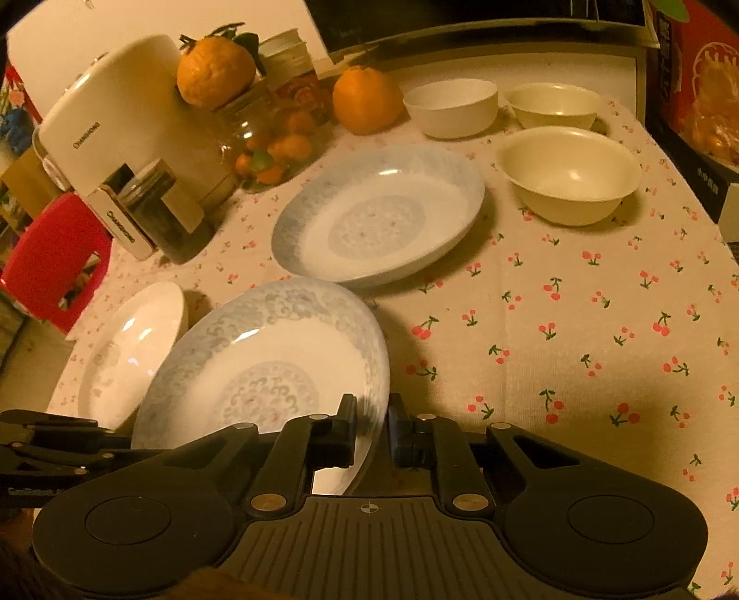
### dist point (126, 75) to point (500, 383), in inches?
19.4 inches

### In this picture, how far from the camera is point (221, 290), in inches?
11.8 inches

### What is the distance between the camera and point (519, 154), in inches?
9.3 inches

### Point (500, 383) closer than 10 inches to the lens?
yes

